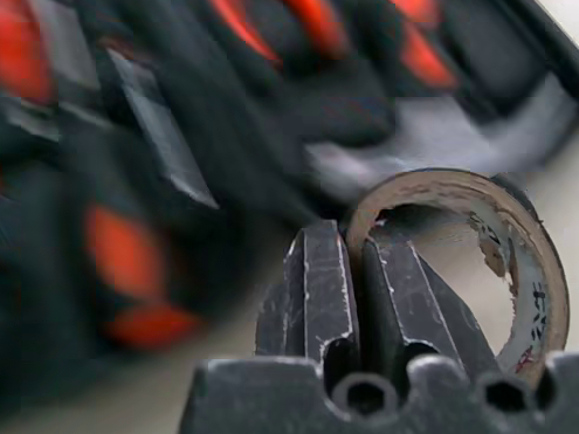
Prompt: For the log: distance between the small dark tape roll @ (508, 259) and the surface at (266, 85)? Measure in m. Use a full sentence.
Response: The small dark tape roll @ (508, 259) and the surface at (266, 85) sit about 0.119 m from each other.

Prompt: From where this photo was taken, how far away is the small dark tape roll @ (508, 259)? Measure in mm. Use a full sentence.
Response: Looking through the camera, the small dark tape roll @ (508, 259) is about 103 mm away.

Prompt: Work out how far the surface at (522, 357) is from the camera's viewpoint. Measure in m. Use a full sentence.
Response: The range from the camera to the surface at (522, 357) is 0.100 m.

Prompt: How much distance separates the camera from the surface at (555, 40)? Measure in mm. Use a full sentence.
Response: Along the camera's viewing axis, the surface at (555, 40) is 191 mm out.

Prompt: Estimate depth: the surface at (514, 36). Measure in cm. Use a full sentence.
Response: The surface at (514, 36) sits 19.8 cm from the camera.

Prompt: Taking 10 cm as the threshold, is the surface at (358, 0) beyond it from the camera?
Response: Yes

